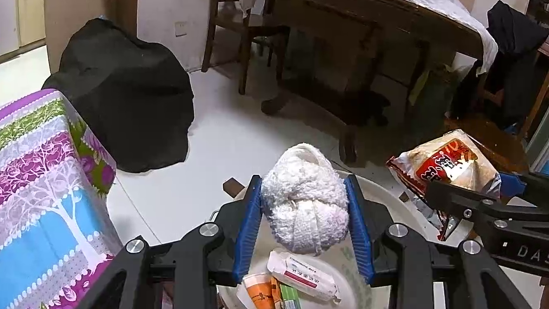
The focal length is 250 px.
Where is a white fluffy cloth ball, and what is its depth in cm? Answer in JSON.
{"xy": [303, 193], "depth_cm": 10.5}
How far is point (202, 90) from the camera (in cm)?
142.3
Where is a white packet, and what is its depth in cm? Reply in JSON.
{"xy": [287, 268], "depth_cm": 35.4}
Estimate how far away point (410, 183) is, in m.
0.16
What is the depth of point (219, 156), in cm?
99.8
